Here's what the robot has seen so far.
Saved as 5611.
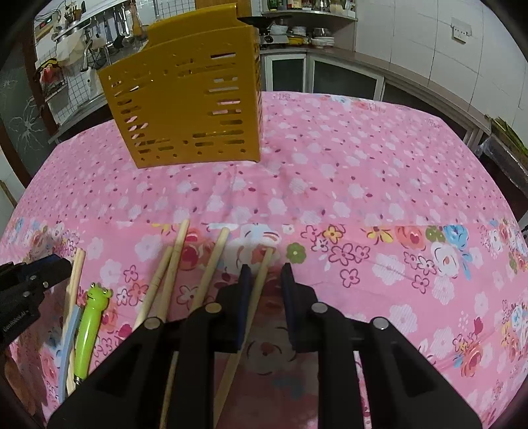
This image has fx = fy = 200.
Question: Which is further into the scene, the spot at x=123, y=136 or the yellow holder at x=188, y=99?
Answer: the spot at x=123, y=136

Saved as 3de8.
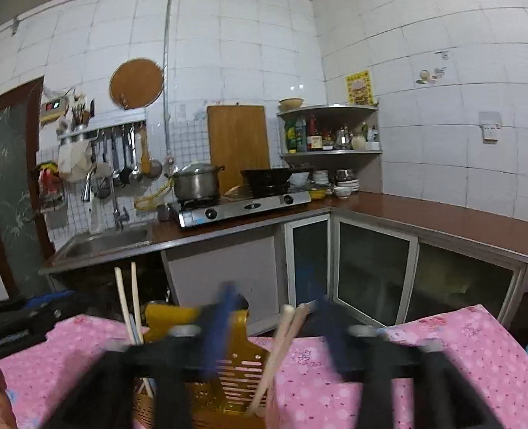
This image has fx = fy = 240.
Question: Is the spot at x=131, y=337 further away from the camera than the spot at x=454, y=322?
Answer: no

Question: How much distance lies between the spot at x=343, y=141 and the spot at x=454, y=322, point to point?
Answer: ~139.0 centimeters

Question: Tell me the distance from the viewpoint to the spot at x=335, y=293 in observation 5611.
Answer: ~11.5 centimeters

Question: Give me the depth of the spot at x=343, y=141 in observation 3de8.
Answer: ~149.0 centimeters

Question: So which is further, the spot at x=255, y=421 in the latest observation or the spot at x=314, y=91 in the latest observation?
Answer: the spot at x=314, y=91 in the latest observation

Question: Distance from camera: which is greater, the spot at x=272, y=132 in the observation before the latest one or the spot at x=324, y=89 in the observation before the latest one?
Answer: the spot at x=324, y=89 in the observation before the latest one

